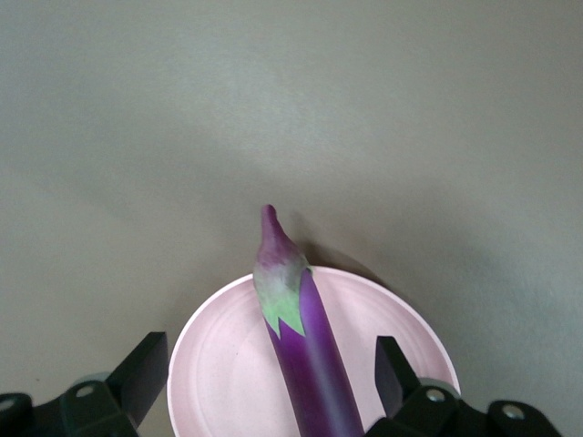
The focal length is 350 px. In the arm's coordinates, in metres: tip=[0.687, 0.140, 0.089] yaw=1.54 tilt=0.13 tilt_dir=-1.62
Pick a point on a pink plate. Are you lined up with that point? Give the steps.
Pink plate: at (228, 391)
Where the gripper would land: (281, 333)
Gap right in the picture ≈ -0.054 m
Gap up in the picture ≈ -0.073 m
Picture right, in the arm's axes = (cos(yaw), sin(yaw)) = (cos(1.54), sin(1.54)) = (0.031, 1.000)
Picture up, in the arm's axes = (-sin(yaw), cos(yaw)) = (-1.000, 0.031)
Move = gap right × picture right + gap up × picture up = -0.054 × (0.031, 1.000) + (-0.073) × (-1.000, 0.031) = (0.071, -0.056) m
New position = tip + move = (0.687, 0.140) + (0.071, -0.056) = (0.758, 0.084) m
Length of the move = √(0.071² + (-0.056)²) = 0.090 m
Lined up (within 0.02 m)? 0.090 ≥ 0.02, so no
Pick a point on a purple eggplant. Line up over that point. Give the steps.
Purple eggplant: at (294, 314)
Where the gripper would land: (281, 333)
Gap right in the picture ≈ 0.008 m
Gap up in the picture ≈ 0.011 m
Picture right, in the arm's axes = (cos(yaw), sin(yaw)) = (cos(1.54), sin(1.54)) = (0.031, 1.000)
Picture up, in the arm's axes = (-sin(yaw), cos(yaw)) = (-1.000, 0.031)
Move = gap right × picture right + gap up × picture up = 0.008 × (0.031, 1.000) + 0.011 × (-1.000, 0.031) = (-0.011, 0.008) m
New position = tip + move = (0.687, 0.140) + (-0.011, 0.008) = (0.676, 0.148) m
Length of the move = √((-0.011)² + 0.008²) = 0.014 m
Lined up before the move (within 0.02 m)? 0.014 < 0.02, so yes
